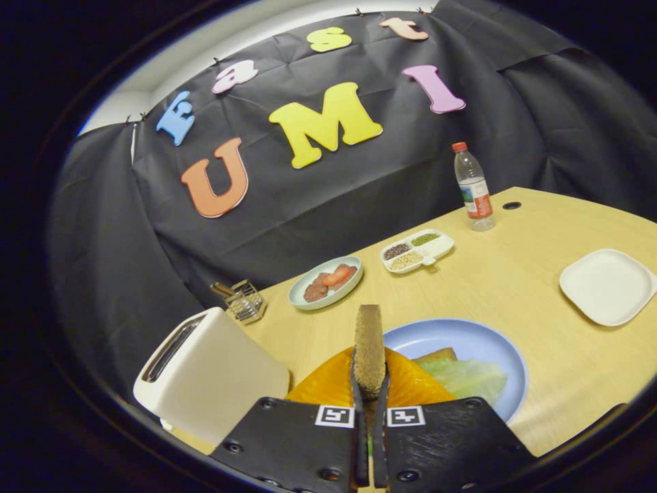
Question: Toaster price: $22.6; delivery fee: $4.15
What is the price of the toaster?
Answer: $22.6

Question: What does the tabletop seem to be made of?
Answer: Light-coloured wood

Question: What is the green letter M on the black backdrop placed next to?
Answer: The M is yellow, beside the U

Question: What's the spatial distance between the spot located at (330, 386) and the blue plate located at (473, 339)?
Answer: 18 cm

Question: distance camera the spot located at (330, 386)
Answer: 9 cm

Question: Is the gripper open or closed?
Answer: Closed on a slice of bread

